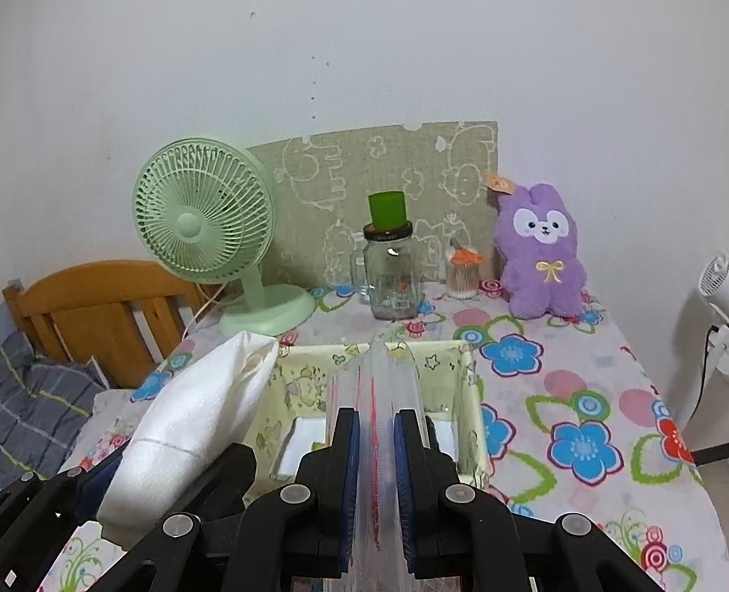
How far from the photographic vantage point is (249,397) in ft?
0.42

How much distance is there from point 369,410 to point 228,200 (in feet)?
1.27

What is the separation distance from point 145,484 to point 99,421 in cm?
67.8

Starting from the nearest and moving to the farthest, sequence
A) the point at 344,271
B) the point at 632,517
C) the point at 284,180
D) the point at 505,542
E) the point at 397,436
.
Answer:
the point at 505,542, the point at 397,436, the point at 632,517, the point at 284,180, the point at 344,271

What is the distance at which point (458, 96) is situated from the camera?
0.53 m

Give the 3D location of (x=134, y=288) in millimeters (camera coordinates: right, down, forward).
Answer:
(-536, -26, 759)

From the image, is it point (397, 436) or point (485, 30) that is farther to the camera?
point (485, 30)

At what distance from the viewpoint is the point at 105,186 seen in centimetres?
68.0

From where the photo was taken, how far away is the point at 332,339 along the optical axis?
545mm

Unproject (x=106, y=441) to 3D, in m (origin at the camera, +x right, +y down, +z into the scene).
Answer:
(-0.339, 0.181, 0.378)

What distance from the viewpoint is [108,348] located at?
86.5 cm

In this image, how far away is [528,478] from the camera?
11.14 inches

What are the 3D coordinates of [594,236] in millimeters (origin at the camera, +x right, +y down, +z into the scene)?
(415, -116, 588)

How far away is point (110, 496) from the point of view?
0.09 m

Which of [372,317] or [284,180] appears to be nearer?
[372,317]

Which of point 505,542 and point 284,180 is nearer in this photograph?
point 505,542

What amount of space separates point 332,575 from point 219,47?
740 millimetres

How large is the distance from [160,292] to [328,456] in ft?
2.60

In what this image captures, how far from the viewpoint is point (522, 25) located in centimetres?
45.1

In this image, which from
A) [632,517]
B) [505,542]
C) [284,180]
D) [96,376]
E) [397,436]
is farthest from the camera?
[96,376]

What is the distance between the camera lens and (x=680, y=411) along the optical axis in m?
0.71

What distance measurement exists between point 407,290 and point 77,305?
35.37 inches

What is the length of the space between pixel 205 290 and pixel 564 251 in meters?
0.66
